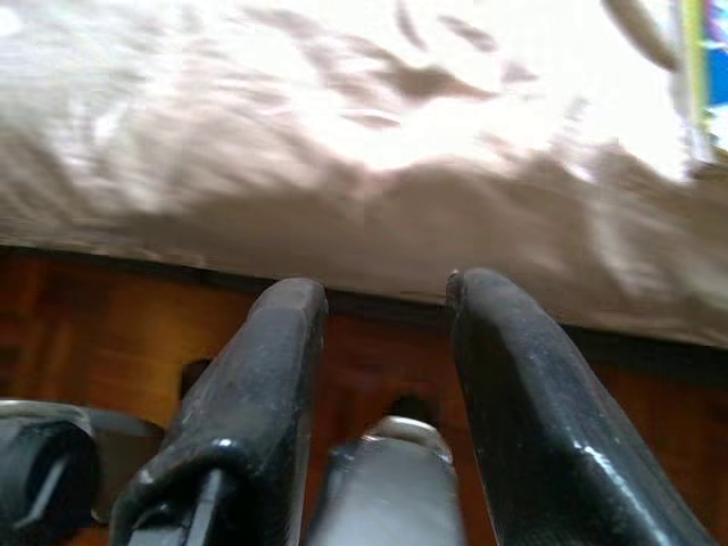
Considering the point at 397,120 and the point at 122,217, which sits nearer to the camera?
the point at 397,120

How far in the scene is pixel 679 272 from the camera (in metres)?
0.325

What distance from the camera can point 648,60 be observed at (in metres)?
0.303

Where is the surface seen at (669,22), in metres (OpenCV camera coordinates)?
(0.212, -0.166, 0.306)

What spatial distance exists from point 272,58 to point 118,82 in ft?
0.350

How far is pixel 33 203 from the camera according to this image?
0.360 m

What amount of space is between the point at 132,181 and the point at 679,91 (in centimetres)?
38.2

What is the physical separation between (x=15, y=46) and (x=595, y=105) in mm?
391

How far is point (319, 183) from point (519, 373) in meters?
0.266

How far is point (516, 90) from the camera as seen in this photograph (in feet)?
0.973

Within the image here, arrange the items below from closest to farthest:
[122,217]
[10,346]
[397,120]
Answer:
[397,120], [122,217], [10,346]

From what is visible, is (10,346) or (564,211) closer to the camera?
(564,211)

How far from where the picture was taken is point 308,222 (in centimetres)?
33.5

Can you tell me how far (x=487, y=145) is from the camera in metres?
0.297

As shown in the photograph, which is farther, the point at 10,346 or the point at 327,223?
the point at 10,346

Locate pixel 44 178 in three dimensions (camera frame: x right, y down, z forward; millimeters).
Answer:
(-237, -65, 338)

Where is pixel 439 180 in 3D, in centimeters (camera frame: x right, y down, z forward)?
(5.4, -5.7, 30.7)

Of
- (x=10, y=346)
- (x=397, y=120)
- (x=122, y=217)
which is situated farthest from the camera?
(x=10, y=346)

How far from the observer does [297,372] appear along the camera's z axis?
0.205 feet

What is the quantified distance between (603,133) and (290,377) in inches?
12.06

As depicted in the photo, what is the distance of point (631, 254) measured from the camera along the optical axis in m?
0.321

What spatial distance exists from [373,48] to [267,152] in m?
0.100

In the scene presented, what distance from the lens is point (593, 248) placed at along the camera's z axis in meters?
0.322
